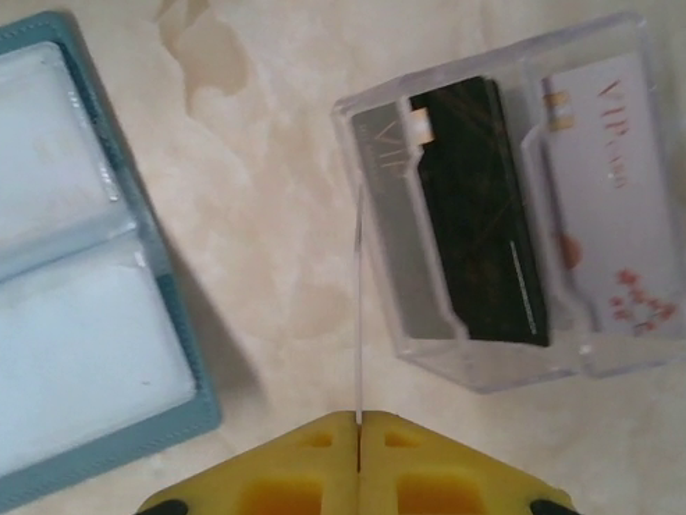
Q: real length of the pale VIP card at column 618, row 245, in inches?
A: Approximately 3.3 in.
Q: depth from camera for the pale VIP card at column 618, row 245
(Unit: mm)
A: Approximately 168 mm.
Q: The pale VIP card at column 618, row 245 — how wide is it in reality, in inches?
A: Approximately 1.2 in.
